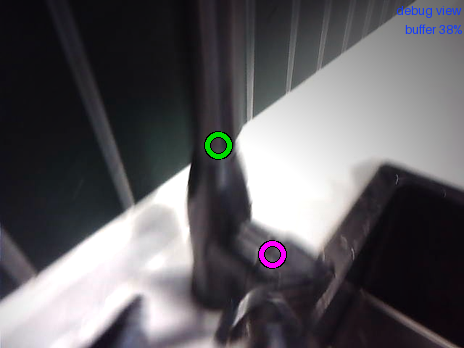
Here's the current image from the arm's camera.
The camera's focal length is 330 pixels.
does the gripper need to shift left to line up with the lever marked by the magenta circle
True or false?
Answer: False
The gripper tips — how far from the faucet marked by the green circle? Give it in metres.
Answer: Approximately 0.078 m
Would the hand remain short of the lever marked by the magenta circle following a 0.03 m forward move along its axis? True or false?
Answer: True
